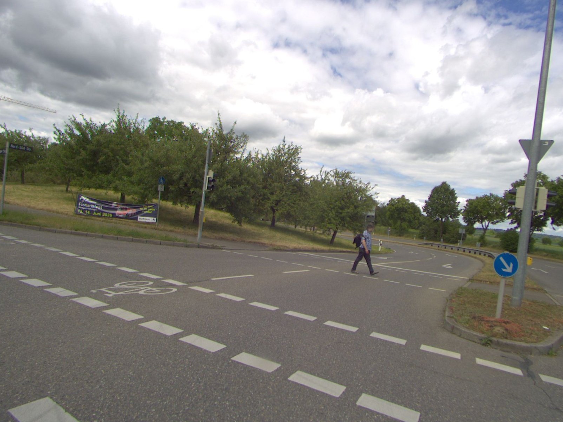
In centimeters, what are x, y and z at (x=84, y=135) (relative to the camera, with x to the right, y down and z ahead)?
(-1272, -469, 2302)

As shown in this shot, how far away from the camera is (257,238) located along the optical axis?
71.4ft

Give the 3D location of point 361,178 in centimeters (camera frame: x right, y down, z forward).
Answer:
(697, -271, 3019)

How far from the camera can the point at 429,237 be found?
233 feet

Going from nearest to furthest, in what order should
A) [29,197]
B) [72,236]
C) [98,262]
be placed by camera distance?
[98,262] → [72,236] → [29,197]

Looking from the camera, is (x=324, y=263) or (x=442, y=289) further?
(x=324, y=263)

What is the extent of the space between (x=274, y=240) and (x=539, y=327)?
17259mm

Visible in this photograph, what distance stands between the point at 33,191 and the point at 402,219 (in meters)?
68.6

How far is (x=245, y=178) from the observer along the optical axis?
19906 millimetres

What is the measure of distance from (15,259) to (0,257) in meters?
0.27

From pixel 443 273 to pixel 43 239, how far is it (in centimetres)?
1622

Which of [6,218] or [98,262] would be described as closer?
[98,262]

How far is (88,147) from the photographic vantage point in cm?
2259

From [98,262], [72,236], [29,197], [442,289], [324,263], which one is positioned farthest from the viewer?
[29,197]

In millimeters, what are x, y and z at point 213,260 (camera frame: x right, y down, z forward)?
(-2160, 1520, 11109)

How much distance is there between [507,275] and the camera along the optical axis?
5.87 metres

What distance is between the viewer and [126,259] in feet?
30.4

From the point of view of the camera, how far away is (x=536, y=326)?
5945 mm

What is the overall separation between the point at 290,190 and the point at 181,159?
13017 millimetres

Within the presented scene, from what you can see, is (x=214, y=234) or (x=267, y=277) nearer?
(x=267, y=277)

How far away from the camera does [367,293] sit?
8.39 metres

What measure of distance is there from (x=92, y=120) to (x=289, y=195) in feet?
51.1

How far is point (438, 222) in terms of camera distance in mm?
71675
